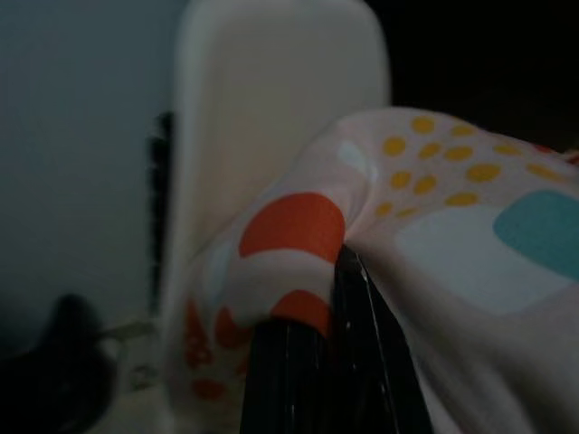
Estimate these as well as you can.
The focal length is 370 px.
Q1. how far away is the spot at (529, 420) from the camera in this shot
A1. 6.6 centimetres

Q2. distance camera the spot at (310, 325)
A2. 7.1 centimetres

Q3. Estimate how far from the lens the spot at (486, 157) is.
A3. 12.4 centimetres

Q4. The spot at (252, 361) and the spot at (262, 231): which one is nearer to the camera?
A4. The spot at (252, 361)

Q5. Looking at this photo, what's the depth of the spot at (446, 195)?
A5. 11.8 centimetres

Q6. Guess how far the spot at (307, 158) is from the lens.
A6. 12.4 centimetres

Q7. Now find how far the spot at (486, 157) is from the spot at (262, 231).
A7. 8.5 centimetres

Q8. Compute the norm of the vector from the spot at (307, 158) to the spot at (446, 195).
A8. 4.7 centimetres

